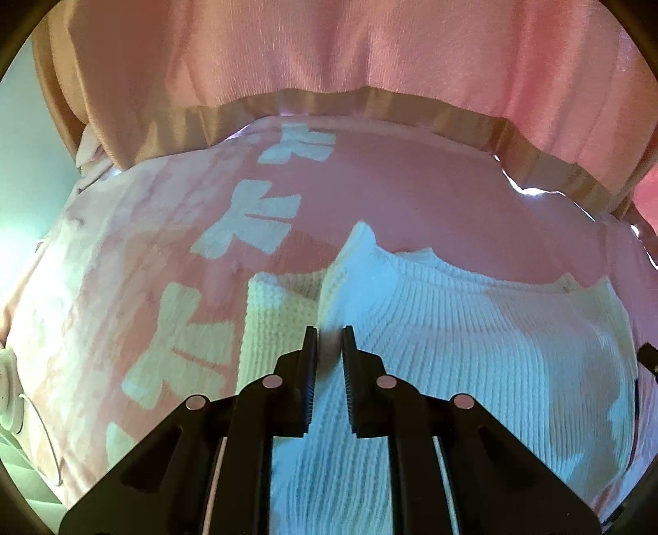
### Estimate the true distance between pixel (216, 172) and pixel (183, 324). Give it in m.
They're about 0.203 m apart.

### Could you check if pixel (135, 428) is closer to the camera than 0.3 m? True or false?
true

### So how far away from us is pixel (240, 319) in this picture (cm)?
It's roughly 18.9 cm from the lens.

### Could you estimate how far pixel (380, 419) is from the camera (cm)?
Somewhere near 6.8 cm.

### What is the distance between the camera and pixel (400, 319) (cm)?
It's roughly 17.2 cm from the lens.

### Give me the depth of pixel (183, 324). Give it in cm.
About 18.4 cm from the camera.

